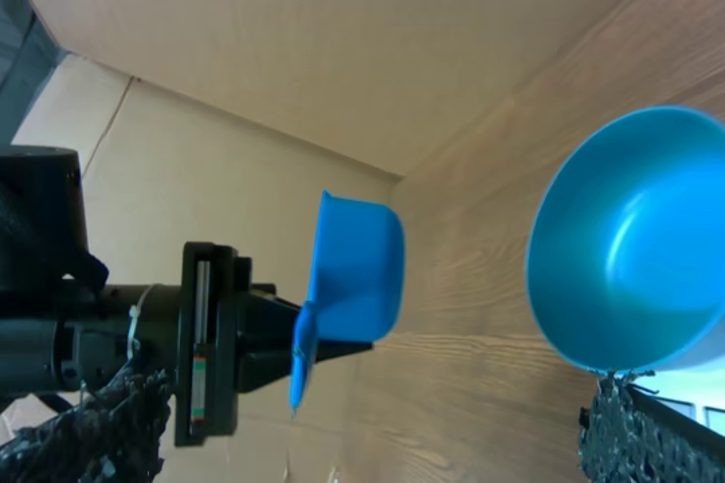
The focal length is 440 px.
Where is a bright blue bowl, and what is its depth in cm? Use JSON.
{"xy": [643, 243], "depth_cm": 32.3}
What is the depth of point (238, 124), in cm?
93.9
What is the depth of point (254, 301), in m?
0.218
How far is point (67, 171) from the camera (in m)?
0.199
